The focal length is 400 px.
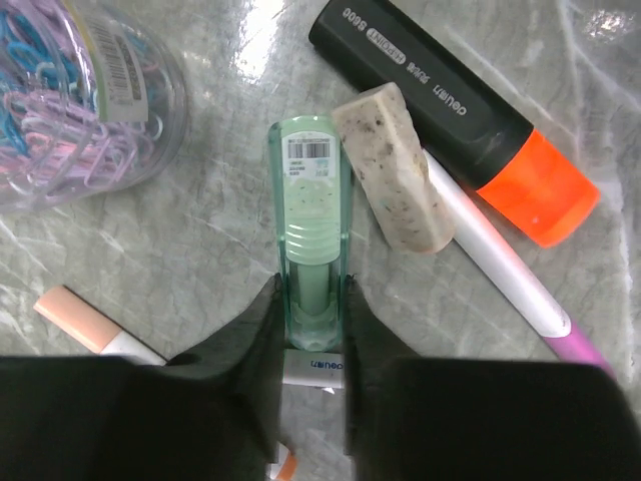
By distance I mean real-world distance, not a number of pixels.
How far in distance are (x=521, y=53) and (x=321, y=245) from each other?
0.301 ft

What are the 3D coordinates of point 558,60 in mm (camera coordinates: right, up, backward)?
(76, 59, -129)

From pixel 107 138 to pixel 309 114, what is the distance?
64mm

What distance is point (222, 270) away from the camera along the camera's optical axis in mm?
152

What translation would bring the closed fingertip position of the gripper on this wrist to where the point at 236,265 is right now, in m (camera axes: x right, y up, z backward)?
(-0.030, 0.008, -0.002)

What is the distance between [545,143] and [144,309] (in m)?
0.157

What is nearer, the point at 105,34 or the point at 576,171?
the point at 105,34

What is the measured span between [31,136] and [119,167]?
0.073 ft

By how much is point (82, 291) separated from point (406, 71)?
14.6 cm

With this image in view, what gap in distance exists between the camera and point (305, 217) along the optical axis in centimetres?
12.3

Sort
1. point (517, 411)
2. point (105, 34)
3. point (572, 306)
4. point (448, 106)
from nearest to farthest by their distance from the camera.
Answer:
point (517, 411) → point (105, 34) → point (448, 106) → point (572, 306)

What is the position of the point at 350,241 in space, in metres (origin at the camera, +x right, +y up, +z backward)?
(0.008, -0.001, -0.147)

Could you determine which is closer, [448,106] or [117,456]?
[117,456]

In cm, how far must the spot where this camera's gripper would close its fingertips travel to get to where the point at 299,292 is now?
1.6

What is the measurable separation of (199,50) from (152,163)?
0.042 metres

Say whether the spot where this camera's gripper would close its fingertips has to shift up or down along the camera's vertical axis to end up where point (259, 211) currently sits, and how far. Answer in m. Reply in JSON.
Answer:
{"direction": "up", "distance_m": 0.028}

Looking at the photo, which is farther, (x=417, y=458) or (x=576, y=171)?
(x=576, y=171)

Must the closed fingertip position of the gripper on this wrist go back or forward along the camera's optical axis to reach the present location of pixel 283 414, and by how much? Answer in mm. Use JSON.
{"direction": "forward", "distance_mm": 18}

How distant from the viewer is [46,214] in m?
0.148

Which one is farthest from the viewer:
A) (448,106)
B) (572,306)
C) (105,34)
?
(572,306)

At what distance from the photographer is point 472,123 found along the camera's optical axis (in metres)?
0.121

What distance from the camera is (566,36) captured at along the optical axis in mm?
127

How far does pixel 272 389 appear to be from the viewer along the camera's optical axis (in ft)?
0.366

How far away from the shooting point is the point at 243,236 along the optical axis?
148mm

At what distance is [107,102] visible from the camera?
92 mm

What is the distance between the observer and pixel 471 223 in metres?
0.135

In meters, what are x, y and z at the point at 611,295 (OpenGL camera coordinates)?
(0.109, -0.022, -0.150)
